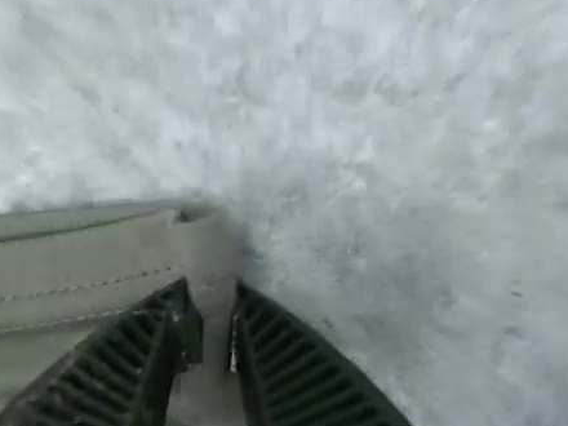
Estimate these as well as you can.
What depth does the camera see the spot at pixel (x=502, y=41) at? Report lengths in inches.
4.7

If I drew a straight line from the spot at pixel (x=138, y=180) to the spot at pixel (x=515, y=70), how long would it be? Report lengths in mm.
80

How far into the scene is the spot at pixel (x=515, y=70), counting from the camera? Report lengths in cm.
12.2

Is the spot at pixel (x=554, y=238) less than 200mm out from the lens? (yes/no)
Yes.

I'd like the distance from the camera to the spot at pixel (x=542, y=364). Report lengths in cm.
14.6

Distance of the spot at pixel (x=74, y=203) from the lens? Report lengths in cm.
12.3

